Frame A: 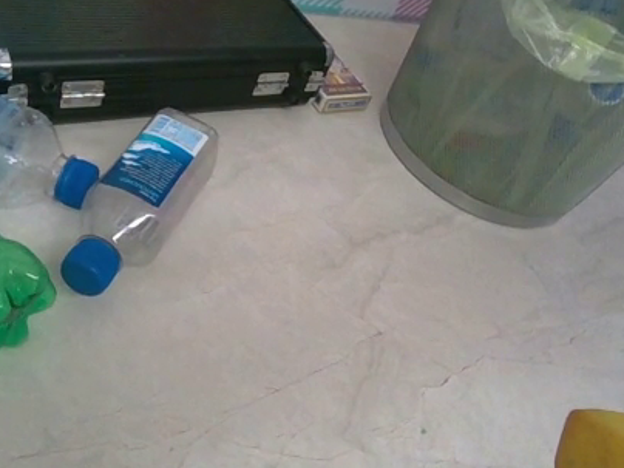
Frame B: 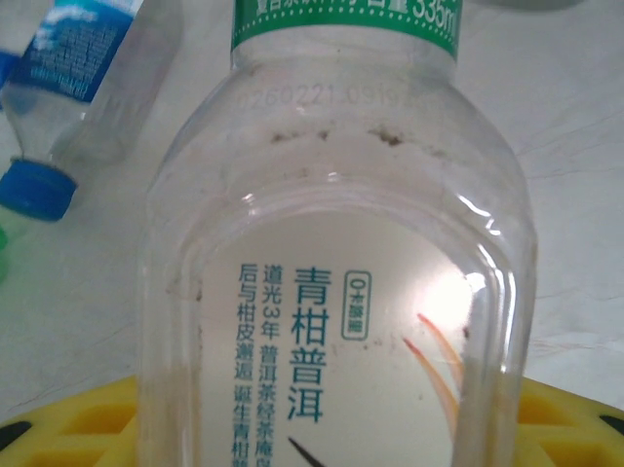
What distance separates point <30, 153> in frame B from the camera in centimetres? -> 18.9 cm, roughly.
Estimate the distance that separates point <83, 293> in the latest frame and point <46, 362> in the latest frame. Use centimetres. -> I'd say 3.9 cm.
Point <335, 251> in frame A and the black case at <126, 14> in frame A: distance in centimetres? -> About 25.2 cm.
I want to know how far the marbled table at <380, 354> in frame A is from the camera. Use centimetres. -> Estimated at 42.5 cm.
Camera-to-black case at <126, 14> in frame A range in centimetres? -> Roughly 46.8 cm.
